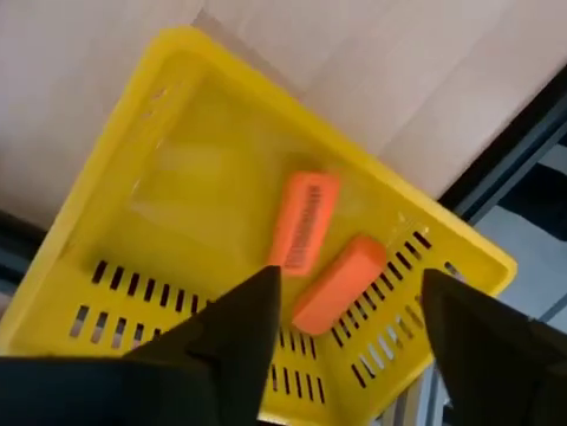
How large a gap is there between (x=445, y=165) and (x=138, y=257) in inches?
6.11

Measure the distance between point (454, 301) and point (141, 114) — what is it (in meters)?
0.090

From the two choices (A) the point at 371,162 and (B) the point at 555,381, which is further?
(A) the point at 371,162

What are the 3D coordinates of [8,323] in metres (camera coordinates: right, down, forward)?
(-0.079, 0.032, 0.116)

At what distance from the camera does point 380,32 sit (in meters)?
0.153

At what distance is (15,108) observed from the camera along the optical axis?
14.3cm

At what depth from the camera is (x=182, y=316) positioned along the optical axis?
0.178m

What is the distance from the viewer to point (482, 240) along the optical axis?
0.460 ft

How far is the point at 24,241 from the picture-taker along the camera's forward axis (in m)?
0.157

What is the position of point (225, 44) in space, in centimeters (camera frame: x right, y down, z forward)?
(-2.2, -6.3, 14.5)

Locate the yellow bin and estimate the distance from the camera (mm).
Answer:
[204,178], 167 mm

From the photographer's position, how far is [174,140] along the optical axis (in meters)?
0.157

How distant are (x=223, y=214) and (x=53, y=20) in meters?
0.093

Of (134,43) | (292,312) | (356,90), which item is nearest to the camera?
(134,43)

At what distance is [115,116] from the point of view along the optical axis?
0.095 meters

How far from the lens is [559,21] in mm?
164

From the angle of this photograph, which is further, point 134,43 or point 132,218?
point 132,218

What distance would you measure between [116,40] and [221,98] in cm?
4.0
